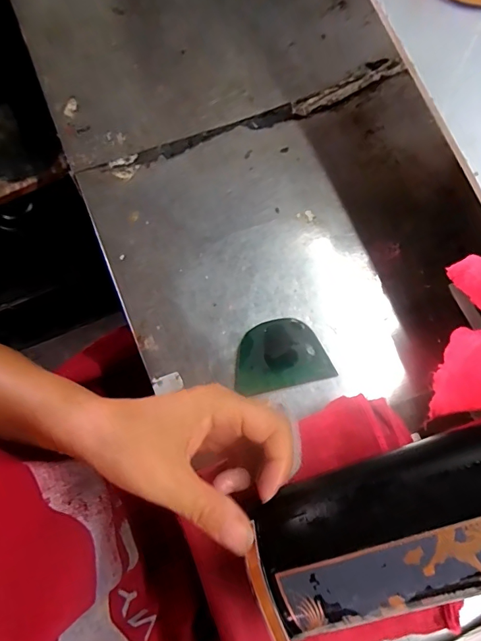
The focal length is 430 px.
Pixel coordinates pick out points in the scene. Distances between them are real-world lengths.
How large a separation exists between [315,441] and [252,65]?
0.37m

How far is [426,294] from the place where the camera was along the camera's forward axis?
1.170ft

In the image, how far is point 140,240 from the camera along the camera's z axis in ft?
1.30

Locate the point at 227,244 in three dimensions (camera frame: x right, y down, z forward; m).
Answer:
(-0.008, -0.064, 0.387)

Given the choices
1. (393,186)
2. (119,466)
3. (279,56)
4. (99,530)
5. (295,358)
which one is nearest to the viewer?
(119,466)

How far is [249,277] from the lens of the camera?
373 millimetres

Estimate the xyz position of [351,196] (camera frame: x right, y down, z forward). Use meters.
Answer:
(0.104, -0.110, 0.394)

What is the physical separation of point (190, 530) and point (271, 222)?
10.25 inches

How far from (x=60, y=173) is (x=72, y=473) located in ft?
1.25

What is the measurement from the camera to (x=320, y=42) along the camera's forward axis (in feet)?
1.46

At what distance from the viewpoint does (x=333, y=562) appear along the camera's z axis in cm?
18.9

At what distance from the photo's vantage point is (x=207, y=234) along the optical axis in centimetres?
39.2

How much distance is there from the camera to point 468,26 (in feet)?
0.94

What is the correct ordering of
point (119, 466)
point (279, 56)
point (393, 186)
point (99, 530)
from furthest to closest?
point (279, 56)
point (393, 186)
point (99, 530)
point (119, 466)

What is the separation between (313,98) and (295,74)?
33 mm

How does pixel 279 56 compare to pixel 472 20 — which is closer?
pixel 472 20

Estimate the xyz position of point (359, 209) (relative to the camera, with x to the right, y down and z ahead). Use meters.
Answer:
(0.111, -0.098, 0.389)

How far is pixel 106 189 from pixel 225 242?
0.405 ft

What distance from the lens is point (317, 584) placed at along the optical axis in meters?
0.19

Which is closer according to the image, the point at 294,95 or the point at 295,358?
the point at 295,358

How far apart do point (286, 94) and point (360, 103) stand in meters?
0.07

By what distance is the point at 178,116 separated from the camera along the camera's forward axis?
0.43 meters

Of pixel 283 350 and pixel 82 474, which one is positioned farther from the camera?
pixel 283 350
